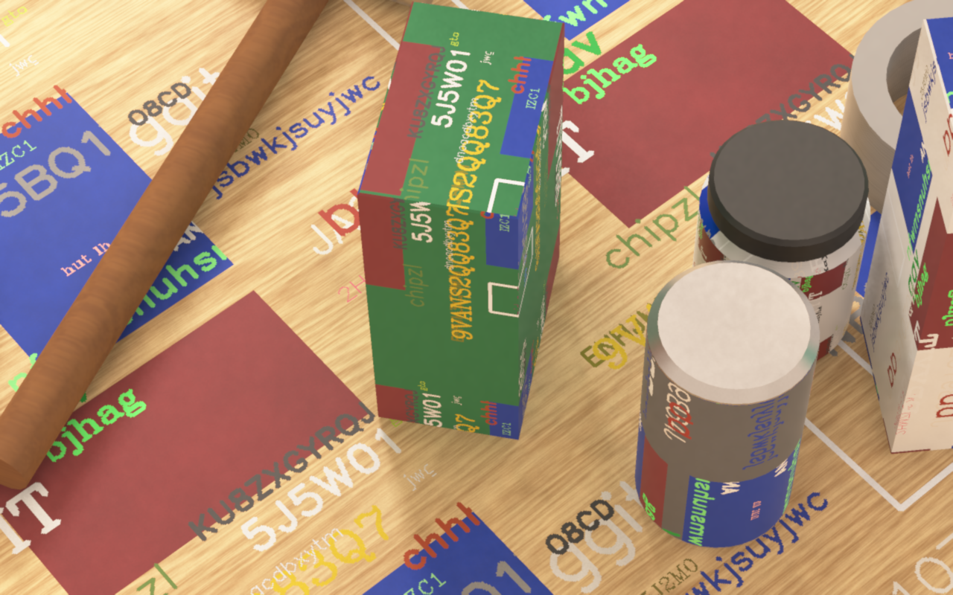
the jar @ (x=790, y=213) distance to camera ... 0.959m.
foreground pick, the can @ (x=724, y=401) vs pixel (x=606, y=11) ... The can @ (x=724, y=401).
the jar @ (x=790, y=213) / the can @ (x=724, y=401) distance ... 0.111m.
depth reading for the box @ (x=464, y=217) ... 0.886m.
pixel (x=679, y=483) z-depth ... 0.943m.
